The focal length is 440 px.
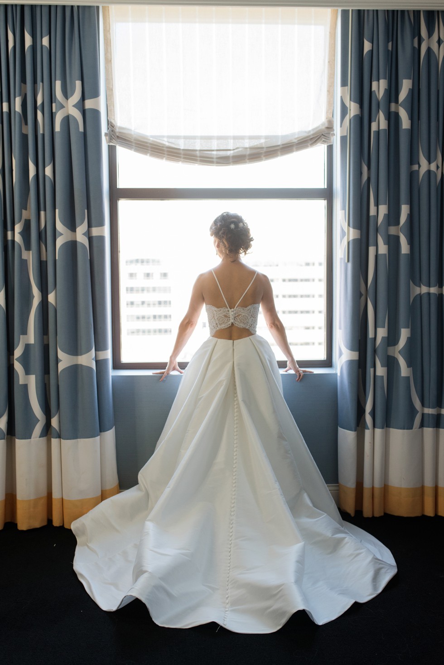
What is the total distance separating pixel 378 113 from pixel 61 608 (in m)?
2.82

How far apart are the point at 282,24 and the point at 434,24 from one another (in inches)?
32.7

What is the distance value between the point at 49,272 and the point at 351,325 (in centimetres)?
168

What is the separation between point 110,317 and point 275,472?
1262mm

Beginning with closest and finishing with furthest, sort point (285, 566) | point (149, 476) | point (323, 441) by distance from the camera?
point (285, 566), point (149, 476), point (323, 441)

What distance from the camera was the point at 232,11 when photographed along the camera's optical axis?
2467 mm

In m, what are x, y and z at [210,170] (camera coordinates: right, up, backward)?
(-0.07, 0.99, -2.71)

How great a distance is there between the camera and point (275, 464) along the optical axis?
2.15m

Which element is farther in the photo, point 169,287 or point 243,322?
point 169,287

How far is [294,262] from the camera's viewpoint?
2.77 m

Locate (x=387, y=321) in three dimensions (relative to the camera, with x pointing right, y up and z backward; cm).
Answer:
(93, 6, -250)

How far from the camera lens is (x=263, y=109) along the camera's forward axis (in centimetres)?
255

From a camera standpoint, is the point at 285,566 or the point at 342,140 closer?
the point at 285,566

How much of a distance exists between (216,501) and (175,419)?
1.65ft

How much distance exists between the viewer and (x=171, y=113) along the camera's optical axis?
8.32 ft

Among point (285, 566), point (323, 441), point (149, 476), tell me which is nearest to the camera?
point (285, 566)

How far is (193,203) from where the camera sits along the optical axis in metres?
2.73

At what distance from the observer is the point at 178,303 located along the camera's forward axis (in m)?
2.77

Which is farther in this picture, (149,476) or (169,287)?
(169,287)

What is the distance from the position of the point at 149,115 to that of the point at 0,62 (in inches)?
31.5

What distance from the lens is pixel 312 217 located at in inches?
109

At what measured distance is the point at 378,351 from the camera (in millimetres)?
2467

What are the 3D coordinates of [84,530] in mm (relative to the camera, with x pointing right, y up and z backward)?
(-698, -1000, -2246)
